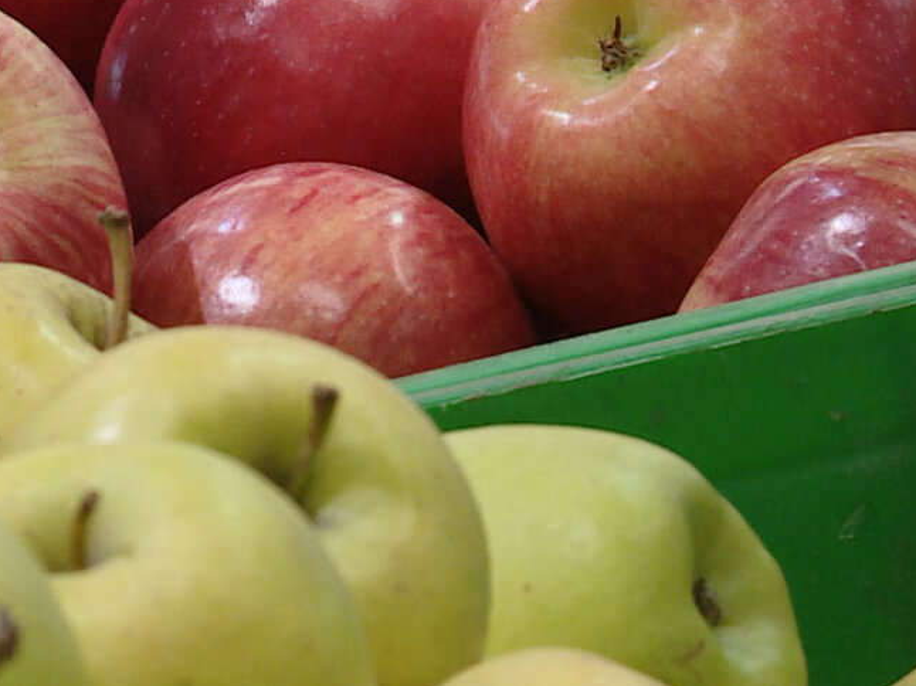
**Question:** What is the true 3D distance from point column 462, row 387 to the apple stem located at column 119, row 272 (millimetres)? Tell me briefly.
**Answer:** Best guess: 84 mm.

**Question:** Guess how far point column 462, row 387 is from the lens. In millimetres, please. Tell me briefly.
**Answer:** Roughly 496 mm.

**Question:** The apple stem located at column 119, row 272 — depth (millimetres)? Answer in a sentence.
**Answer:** I'd say 434 mm.

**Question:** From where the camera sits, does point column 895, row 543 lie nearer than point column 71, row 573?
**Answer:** No

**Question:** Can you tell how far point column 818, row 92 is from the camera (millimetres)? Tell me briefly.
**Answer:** Maybe 574 mm.

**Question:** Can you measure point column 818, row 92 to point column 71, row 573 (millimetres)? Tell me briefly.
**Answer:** roughly 293 mm

